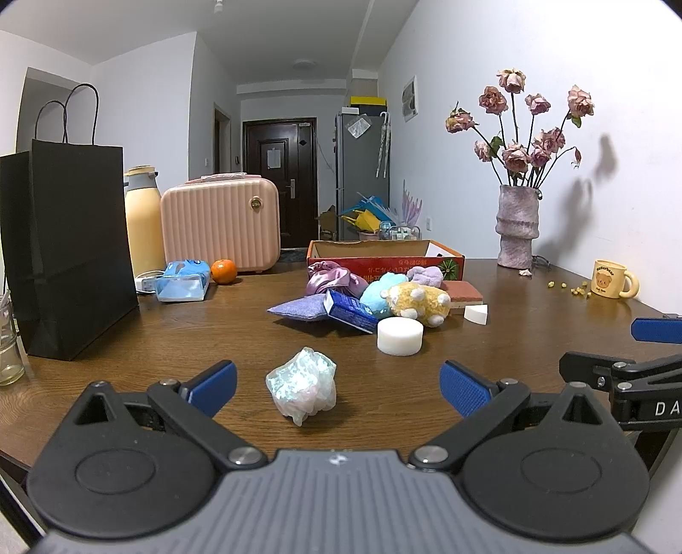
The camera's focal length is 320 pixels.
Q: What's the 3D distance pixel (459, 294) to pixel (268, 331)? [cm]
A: 32.2 cm
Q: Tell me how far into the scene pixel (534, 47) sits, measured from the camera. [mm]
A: 753 mm
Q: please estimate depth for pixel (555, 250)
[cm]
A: 89.6 cm
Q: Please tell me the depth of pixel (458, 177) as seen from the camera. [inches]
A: 64.7 in
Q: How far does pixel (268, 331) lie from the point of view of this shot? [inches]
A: 18.4 in
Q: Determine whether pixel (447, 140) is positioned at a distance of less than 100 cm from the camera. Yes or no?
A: No
